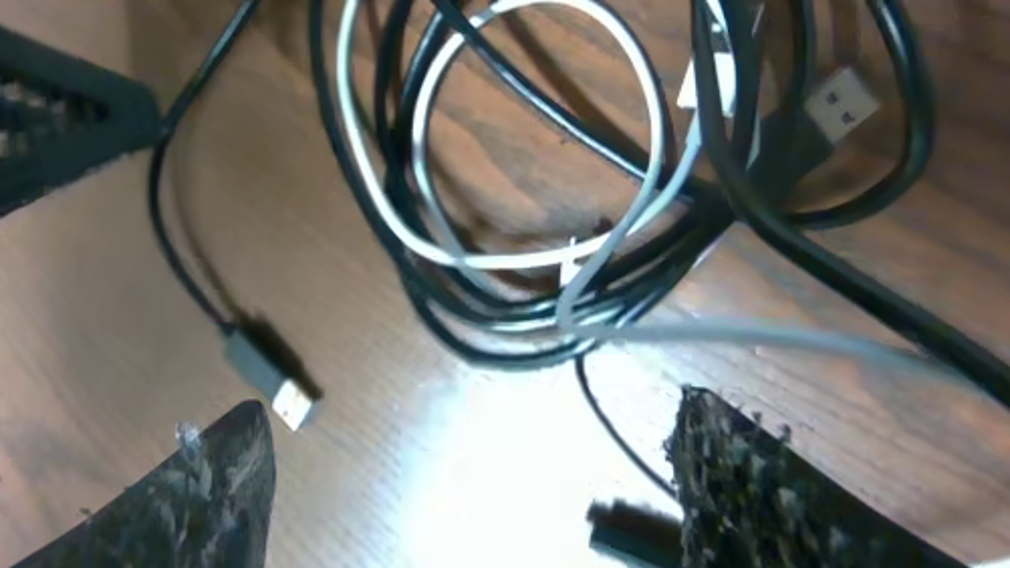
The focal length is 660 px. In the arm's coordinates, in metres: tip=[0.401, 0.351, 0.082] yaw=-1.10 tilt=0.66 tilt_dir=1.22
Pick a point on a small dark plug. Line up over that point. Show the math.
Small dark plug: at (627, 532)
Where the gripper would land: (617, 375)
Error right in the picture ≈ 0.002 m
Error up in the picture ≈ -0.042 m
Picture right, in the arm's axes = (cos(yaw), sin(yaw)) = (cos(-1.10), sin(-1.10)) = (0.454, -0.891)
Picture up, in the arm's axes = (-sin(yaw), cos(yaw)) = (0.891, 0.454)
Move = error right * picture right + error up * picture up = 0.002 * (0.454, -0.891) + (-0.042) * (0.891, 0.454) = (-0.037, -0.021) m
Goal = tip + move = (0.401, 0.351) + (-0.037, -0.021) = (0.364, 0.330) m
Distance to move = sqrt((-0.037)^2 + (-0.021)^2) = 0.043 m
Lined up to begin with (within 0.02 m)? 0.043 >= 0.02, so no
